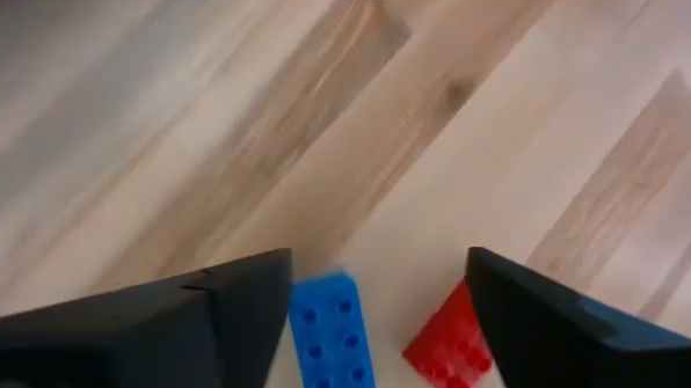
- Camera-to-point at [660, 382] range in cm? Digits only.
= 4.8
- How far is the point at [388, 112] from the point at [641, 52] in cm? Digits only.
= 16.5
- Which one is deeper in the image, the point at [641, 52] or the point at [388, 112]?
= point at [641, 52]
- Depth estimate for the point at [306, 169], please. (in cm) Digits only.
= 17.3
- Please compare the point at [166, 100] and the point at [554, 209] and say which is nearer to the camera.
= point at [166, 100]
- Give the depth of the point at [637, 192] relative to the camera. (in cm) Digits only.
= 22.6
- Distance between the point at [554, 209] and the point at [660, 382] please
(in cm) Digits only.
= 18.0
